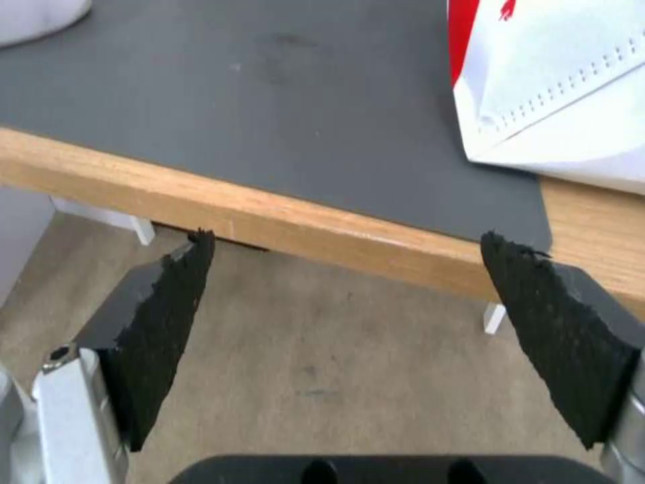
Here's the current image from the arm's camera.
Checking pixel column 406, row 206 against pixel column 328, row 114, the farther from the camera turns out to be pixel column 328, row 114.
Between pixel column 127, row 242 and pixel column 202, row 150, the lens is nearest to pixel column 202, row 150.
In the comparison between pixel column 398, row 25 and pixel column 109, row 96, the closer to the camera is pixel column 109, row 96.
